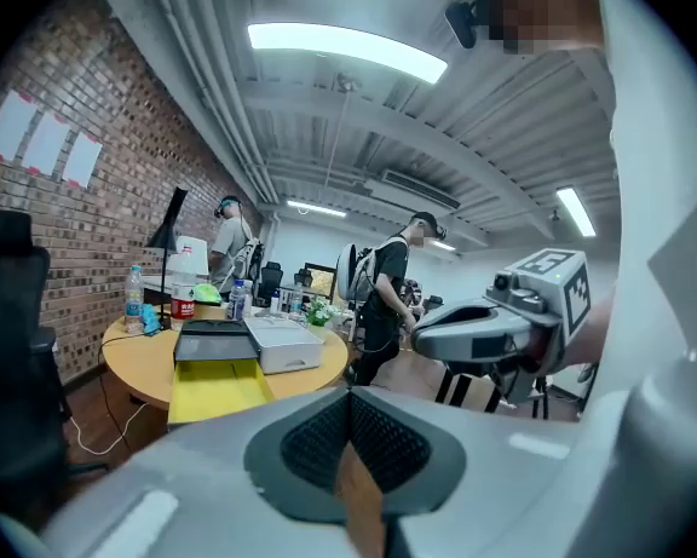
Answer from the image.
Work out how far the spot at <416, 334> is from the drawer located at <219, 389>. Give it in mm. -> 427
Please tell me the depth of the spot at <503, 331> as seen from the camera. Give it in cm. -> 12.3
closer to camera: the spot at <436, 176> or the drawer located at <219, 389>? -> drawer located at <219, 389>
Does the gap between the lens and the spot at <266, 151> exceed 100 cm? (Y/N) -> Y
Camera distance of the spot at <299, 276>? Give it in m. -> 4.226
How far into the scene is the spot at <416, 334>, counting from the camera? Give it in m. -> 0.154
